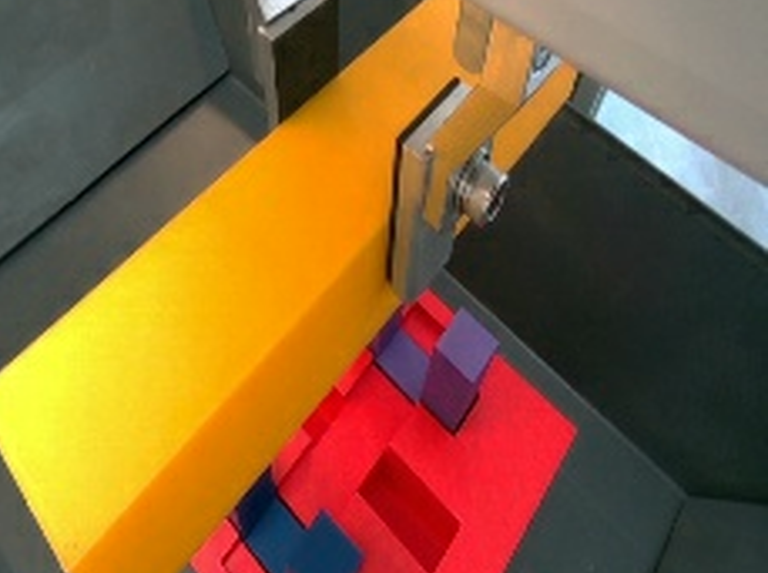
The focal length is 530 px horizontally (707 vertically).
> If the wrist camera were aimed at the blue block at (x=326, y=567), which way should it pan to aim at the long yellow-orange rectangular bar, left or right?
left
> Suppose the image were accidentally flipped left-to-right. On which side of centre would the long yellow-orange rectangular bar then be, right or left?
right
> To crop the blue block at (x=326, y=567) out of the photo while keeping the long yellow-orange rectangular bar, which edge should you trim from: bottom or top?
bottom
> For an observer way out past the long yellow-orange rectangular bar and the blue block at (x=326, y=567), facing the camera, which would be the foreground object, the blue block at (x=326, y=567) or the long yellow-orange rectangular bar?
the blue block
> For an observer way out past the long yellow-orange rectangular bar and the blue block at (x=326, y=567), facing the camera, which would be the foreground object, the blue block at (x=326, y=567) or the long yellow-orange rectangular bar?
the blue block
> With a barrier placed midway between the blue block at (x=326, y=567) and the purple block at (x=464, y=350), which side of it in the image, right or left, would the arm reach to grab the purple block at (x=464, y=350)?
right
